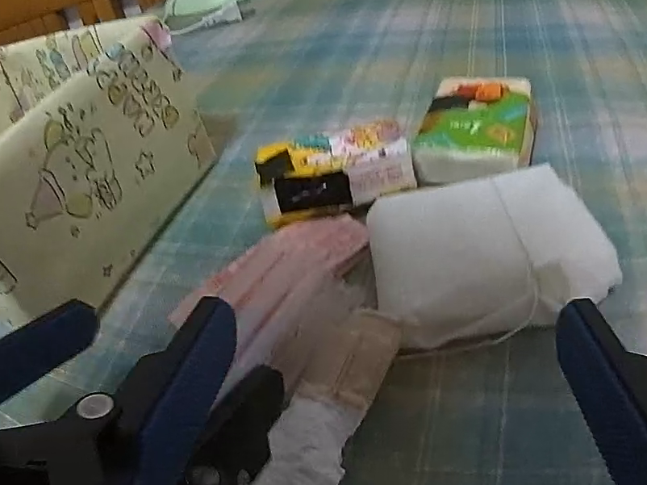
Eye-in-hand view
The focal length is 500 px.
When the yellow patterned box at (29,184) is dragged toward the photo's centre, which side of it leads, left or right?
Right
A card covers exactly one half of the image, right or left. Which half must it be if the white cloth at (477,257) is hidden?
Right
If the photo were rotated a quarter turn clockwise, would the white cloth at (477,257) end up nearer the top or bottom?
Bottom
